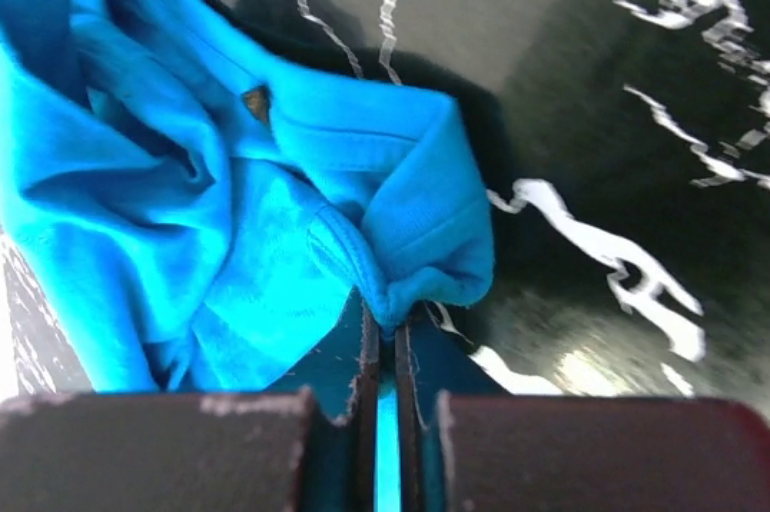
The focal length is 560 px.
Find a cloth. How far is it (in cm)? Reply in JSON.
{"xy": [203, 189], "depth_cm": 16.8}
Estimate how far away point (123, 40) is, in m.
0.165
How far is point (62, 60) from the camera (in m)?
0.156
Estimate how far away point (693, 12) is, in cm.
9.7
